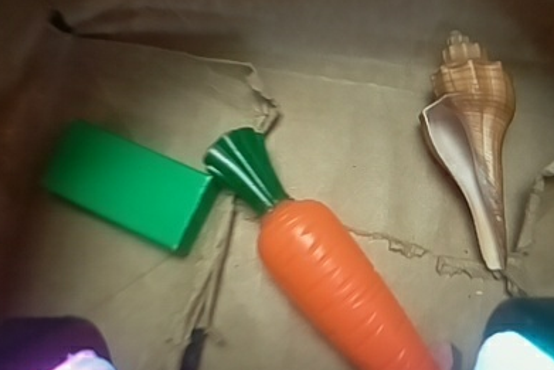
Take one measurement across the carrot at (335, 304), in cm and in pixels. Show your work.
True size ≈ 2.6 cm
Opposite edges: (313, 323), (375, 272)
Apparent size = √((375 − 313)² + (323 − 272)²) = 80 px
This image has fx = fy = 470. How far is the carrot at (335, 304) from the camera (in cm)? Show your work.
Depth = focal length × true size ÷ apparent size = 470 × 2.6 ÷ 80 = 15.3 cm
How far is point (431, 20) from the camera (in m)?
0.181
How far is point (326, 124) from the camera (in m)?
0.184
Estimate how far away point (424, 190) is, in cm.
17.7
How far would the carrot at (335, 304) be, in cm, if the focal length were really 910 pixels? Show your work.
Depth = focal length × true size ÷ apparent size = 910 × 2.6 ÷ 80 = 29.6 cm
